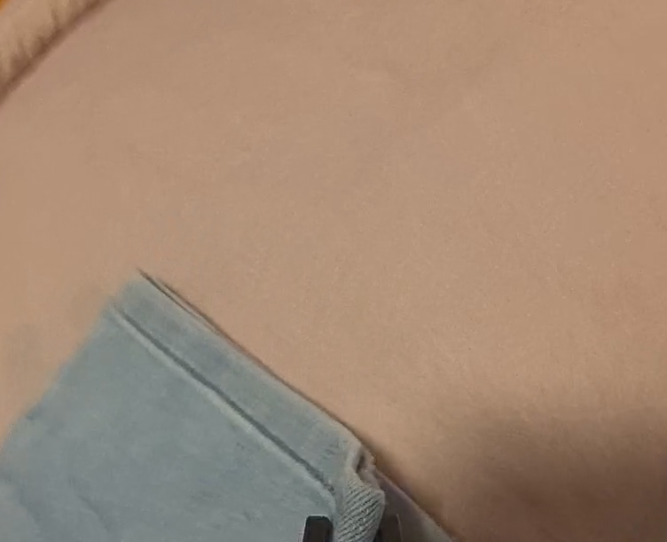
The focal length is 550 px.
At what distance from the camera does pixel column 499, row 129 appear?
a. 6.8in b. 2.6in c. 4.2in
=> a
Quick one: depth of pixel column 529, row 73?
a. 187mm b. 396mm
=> a
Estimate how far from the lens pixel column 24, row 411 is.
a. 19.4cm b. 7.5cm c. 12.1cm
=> a
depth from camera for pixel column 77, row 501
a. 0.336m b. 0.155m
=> b
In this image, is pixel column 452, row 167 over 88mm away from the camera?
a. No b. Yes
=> b
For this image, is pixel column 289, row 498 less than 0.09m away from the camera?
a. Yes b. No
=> b
